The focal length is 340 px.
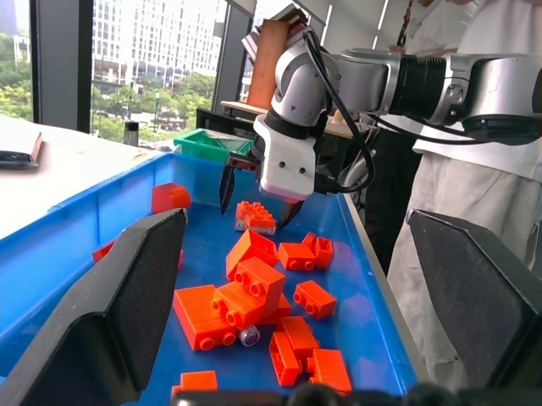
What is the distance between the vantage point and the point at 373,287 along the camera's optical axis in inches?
8.96

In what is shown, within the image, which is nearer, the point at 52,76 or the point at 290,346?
the point at 290,346

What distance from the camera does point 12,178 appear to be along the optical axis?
0.423m

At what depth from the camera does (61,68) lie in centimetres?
90.0

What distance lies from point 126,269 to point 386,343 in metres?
0.158

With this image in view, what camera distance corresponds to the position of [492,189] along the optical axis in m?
0.780

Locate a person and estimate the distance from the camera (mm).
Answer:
(456,168), 829 mm

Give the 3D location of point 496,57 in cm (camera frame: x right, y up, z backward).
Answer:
(18.8, 12.2, -27.5)

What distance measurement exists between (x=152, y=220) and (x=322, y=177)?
251mm

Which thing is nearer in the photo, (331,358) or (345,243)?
(331,358)

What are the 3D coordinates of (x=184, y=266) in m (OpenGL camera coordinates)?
(-0.081, -0.058, -0.312)

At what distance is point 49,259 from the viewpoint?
233 millimetres

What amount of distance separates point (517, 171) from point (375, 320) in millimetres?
743

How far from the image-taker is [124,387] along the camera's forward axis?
6.7 cm

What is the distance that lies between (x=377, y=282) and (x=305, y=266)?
111mm

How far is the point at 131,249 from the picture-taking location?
7.2 centimetres

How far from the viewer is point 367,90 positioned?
0.306m
